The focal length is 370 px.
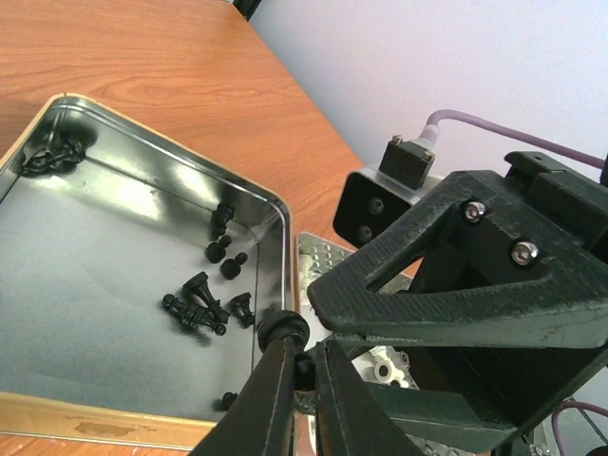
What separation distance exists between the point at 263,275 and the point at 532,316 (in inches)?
9.16

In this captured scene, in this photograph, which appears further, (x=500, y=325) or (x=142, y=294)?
(x=142, y=294)

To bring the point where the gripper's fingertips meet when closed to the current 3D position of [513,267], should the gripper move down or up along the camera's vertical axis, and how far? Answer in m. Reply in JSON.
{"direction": "up", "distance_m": 0.024}

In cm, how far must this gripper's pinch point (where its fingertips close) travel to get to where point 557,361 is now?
8.2

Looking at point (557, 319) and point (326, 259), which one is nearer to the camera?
point (557, 319)

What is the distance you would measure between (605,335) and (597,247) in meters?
0.031

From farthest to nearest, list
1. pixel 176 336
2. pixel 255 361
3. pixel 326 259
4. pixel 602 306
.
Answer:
pixel 326 259 > pixel 255 361 > pixel 176 336 > pixel 602 306

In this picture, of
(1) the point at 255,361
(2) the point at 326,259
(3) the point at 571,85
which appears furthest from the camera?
(3) the point at 571,85

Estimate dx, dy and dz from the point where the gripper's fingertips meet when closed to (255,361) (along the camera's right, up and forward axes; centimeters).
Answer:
(-3.5, -6.1, 17.4)

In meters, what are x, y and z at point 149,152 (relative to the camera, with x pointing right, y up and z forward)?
(-0.112, 0.057, 0.273)

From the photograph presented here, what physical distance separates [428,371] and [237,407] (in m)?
0.105

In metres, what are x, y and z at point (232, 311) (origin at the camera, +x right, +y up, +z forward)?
(-0.052, -0.063, 0.284)

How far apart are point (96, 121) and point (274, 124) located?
0.266 metres

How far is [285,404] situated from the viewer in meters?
0.069

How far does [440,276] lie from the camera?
15.2 cm

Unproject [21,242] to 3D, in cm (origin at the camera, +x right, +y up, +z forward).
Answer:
(-16.7, -0.8, 21.9)

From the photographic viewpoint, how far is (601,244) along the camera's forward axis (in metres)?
0.114

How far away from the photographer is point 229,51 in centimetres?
52.3

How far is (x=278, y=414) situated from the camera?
0.207ft

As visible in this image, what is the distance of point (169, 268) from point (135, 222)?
0.043m

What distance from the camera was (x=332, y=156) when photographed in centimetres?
54.1

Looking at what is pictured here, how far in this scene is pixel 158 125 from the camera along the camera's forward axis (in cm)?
35.2

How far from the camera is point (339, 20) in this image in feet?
2.012

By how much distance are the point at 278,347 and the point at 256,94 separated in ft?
1.541

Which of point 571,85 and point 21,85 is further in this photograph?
point 571,85

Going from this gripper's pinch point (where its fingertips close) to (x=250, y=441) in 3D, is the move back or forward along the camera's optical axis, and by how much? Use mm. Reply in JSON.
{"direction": "back", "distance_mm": 42}

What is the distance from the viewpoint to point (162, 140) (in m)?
0.265
